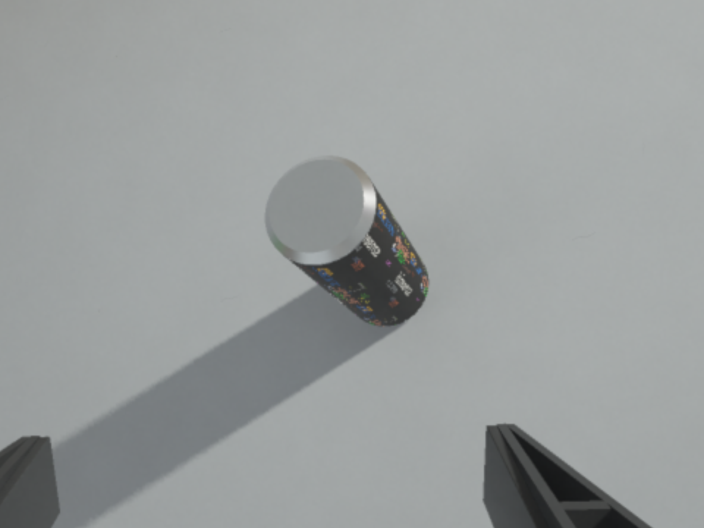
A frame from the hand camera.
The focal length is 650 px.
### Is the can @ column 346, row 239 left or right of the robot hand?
right

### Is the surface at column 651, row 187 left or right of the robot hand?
right

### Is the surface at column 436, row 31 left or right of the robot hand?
right

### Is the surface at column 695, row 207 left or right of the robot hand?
right

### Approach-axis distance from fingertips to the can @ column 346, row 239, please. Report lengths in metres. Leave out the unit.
0.158

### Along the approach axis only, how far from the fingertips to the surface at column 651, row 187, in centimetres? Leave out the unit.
25.6

